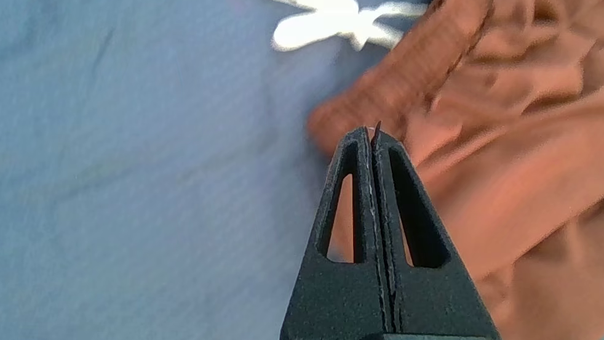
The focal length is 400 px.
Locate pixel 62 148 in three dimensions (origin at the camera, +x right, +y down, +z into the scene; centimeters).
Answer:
(-12.5, -1.2, 22.0)

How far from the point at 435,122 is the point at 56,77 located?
21.3 centimetres

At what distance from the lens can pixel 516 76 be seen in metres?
0.256

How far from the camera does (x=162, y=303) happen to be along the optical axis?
234 millimetres

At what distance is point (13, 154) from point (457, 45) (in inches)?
10.26

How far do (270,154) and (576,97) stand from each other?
0.740 feet

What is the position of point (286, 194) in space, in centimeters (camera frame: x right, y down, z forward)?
(-0.9, 1.5, 25.2)

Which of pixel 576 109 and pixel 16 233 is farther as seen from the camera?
pixel 576 109

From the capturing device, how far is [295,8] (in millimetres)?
244

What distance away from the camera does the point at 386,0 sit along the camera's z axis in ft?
0.864

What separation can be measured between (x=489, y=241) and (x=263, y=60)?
0.604 ft

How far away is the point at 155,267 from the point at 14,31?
14.2 centimetres

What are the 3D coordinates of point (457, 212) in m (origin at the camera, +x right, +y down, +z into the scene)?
(0.098, 0.027, 0.248)

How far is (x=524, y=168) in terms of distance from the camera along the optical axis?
0.845 ft

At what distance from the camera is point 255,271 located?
247 mm

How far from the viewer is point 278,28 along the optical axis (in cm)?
23.7

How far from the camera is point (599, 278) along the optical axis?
27.0cm

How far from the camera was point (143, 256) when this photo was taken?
230 mm

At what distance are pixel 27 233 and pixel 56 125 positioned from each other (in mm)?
56
